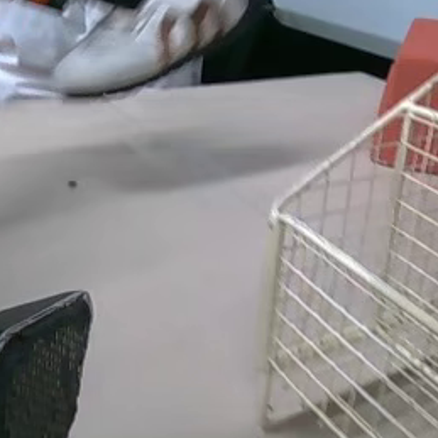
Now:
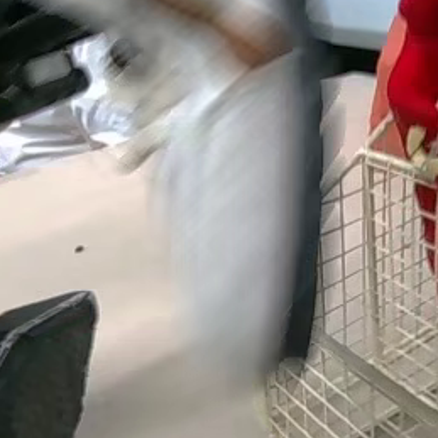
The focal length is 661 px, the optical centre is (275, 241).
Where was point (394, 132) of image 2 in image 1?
out of view
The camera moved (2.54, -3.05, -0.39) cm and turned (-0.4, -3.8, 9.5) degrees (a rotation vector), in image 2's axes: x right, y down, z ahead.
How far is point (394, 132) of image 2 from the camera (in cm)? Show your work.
In image 1: out of view, so can't triangulate
Depth: about 24.1 cm
